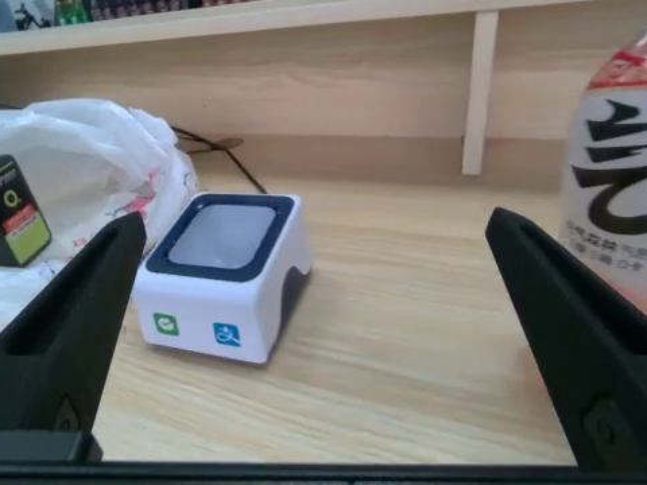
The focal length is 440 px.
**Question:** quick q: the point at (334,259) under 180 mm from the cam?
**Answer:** no

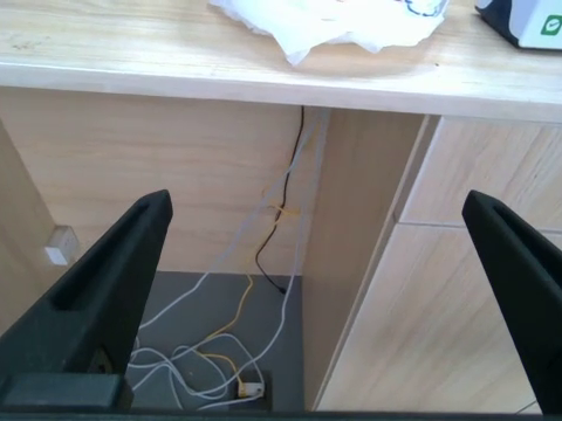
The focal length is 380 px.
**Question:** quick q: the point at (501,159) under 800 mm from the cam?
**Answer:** yes

